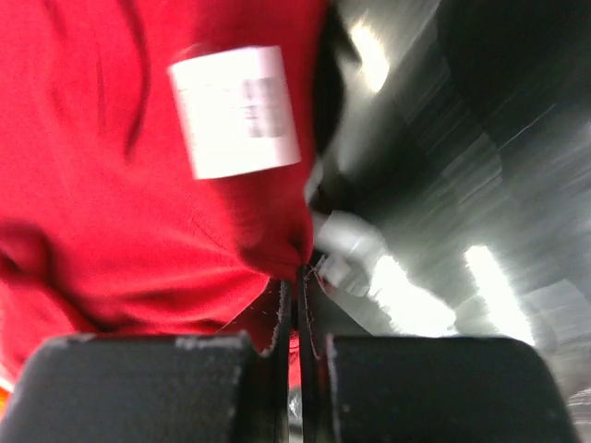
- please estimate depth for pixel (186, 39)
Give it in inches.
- 4.0 in
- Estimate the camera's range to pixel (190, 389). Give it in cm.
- 3.1 cm
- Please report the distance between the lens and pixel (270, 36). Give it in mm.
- 93 mm
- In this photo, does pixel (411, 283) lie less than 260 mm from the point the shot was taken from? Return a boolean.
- true
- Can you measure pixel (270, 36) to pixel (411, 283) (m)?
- 0.095 m
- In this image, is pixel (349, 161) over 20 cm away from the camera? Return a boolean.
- false
